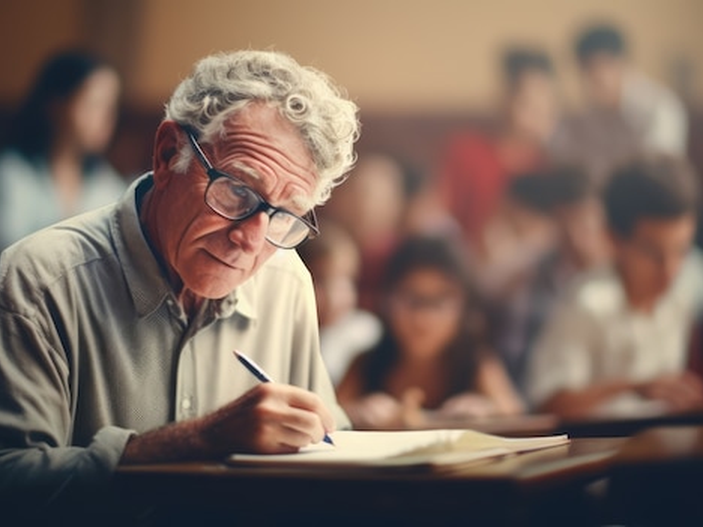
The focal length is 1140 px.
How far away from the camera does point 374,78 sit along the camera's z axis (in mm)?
4074

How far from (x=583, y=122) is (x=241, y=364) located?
3.55 m

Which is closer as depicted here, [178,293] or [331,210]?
[178,293]

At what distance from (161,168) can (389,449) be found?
43 cm

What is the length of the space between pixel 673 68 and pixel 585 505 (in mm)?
3409

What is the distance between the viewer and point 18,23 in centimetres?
447

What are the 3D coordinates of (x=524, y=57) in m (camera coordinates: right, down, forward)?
(0.74, -0.87, 4.84)

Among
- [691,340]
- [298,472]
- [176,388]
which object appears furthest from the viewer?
[691,340]

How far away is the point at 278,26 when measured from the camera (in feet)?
7.76

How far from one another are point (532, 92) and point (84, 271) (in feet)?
12.3

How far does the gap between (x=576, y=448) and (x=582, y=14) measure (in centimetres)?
377

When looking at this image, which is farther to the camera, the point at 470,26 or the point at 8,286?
the point at 470,26

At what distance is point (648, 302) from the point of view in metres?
4.25

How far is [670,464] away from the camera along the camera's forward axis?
3.59 ft

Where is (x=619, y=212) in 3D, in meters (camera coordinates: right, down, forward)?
(1.03, -0.20, 4.36)

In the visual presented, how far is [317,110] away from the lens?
1317 millimetres

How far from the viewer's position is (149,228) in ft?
4.60

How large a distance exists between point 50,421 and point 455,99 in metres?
3.64

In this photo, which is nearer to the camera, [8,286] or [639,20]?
[8,286]

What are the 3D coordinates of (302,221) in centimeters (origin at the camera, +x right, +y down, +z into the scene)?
(-6, -5, 131)

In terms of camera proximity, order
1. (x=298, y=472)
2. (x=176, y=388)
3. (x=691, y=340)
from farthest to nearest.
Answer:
(x=691, y=340)
(x=176, y=388)
(x=298, y=472)

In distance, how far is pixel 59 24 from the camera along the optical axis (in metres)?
4.53

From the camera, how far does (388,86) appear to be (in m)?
4.22
